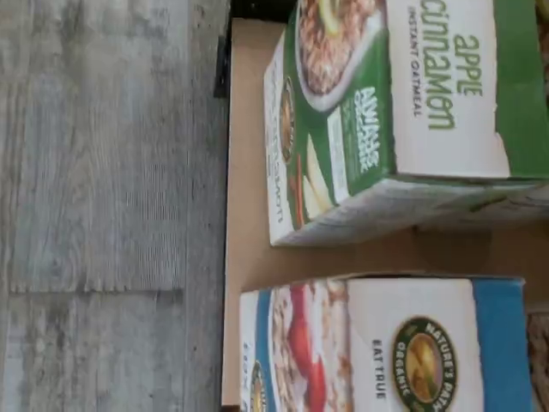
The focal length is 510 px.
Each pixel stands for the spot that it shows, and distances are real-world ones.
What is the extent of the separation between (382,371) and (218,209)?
30.6 cm

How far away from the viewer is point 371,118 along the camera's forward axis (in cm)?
17.7

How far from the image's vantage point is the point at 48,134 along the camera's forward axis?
0.43 m

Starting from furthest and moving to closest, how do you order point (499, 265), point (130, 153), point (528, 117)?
point (130, 153) > point (499, 265) > point (528, 117)

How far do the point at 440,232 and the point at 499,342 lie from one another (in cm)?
22.3

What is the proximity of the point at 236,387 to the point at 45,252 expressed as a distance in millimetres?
193

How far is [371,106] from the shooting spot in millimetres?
178

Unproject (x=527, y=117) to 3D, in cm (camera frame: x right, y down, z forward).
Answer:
(8.7, -3.5, 18.4)

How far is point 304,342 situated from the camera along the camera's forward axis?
0.19 meters

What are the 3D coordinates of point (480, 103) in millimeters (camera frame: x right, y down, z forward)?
(69, -39, 181)

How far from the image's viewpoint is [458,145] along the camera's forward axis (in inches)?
6.90

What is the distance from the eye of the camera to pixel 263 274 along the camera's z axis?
0.36m

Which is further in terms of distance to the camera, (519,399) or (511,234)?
(511,234)

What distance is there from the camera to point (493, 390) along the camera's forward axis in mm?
160

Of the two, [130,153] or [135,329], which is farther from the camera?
[130,153]

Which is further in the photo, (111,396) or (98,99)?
(98,99)

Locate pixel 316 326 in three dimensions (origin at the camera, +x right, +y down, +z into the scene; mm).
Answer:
(12, 38, 177)

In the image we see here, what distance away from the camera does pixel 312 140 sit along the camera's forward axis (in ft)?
0.80

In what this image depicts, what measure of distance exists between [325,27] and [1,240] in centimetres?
31.7

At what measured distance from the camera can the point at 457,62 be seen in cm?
18.1

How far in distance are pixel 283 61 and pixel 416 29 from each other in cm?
13.5

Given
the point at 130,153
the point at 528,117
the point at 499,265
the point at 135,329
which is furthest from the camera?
the point at 130,153

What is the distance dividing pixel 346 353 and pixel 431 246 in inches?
9.46
